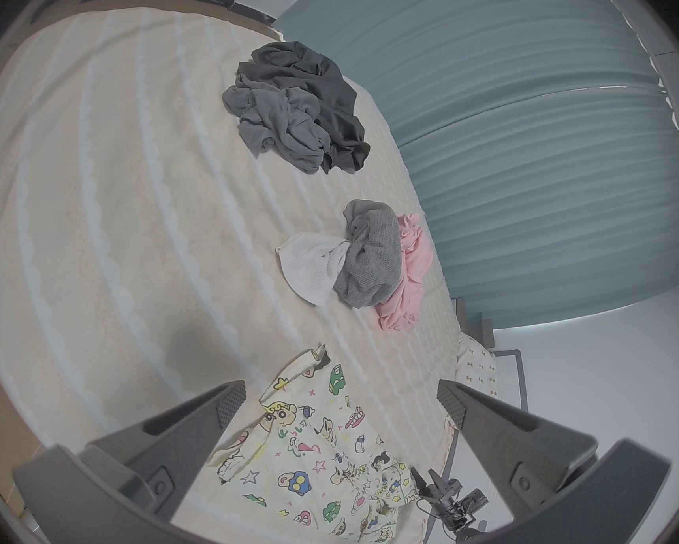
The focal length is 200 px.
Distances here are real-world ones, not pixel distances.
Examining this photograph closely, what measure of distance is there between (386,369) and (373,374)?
0.200ft

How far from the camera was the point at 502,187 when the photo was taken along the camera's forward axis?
42.16 inches

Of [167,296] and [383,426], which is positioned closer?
[167,296]

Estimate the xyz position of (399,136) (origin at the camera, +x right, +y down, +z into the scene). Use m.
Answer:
(0.408, -0.927, 1.223)

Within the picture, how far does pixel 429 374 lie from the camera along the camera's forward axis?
0.67 m

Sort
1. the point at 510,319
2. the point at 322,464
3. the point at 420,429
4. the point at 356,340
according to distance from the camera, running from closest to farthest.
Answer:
the point at 322,464, the point at 356,340, the point at 420,429, the point at 510,319

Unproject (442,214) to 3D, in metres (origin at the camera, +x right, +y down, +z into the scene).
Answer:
(0.745, -0.419, 1.360)

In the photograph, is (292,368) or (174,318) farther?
(292,368)

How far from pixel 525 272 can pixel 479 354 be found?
0.73 m

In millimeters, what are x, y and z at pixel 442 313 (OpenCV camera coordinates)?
(552, 218, 1004)

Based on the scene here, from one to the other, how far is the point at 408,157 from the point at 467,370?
1.43 m

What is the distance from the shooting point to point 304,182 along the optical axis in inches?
14.39

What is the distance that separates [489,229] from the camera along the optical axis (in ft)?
4.05

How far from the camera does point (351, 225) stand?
43.5cm

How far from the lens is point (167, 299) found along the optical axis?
16.4cm

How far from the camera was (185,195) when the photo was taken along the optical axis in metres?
0.19

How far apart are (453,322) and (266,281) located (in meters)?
1.29

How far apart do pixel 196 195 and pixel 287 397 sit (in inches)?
10.51

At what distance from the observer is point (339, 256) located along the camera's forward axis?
1.097ft

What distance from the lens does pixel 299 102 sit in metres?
0.27

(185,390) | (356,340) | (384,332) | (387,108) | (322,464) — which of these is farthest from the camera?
(387,108)

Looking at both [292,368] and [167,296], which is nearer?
[167,296]

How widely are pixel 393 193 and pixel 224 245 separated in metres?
0.70
